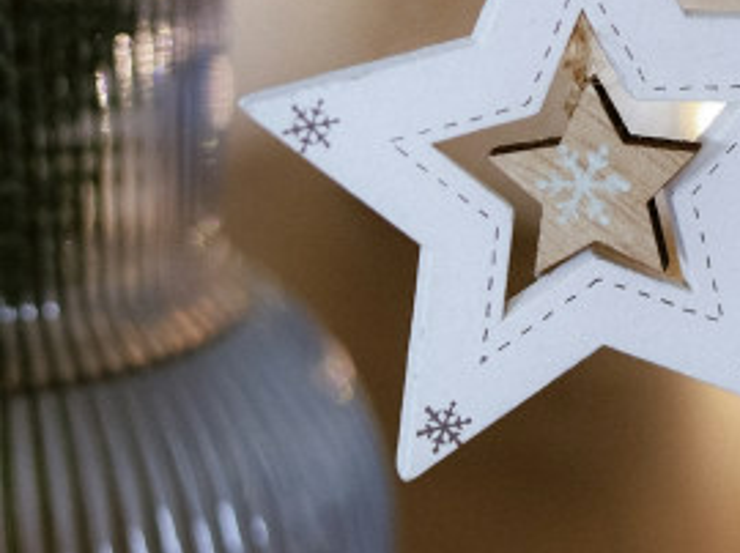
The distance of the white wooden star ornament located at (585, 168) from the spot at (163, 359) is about 86 millimeters.
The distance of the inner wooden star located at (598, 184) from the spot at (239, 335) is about 87 millimeters.
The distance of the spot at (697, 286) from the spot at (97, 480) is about 97 millimeters.
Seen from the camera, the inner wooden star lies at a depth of 455 millimeters.
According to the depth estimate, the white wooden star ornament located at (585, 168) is 454 millimeters from the camera.
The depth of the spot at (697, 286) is 458 millimeters.
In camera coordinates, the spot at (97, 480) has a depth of 478 millimeters.
